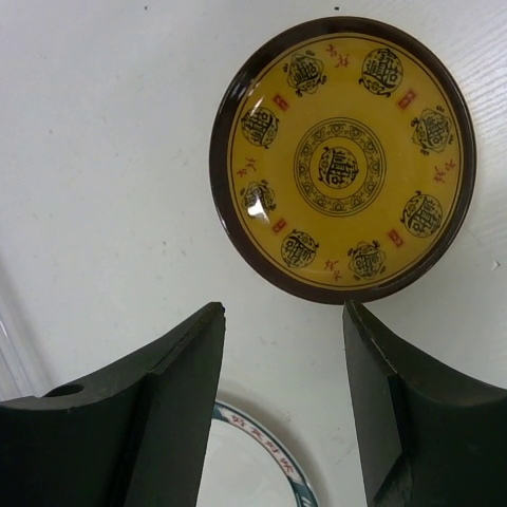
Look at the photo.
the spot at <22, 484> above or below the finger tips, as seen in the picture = below
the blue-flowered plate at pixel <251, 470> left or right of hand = left
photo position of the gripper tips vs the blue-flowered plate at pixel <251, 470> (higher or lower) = higher
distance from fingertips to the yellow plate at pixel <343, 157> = 4.6 in
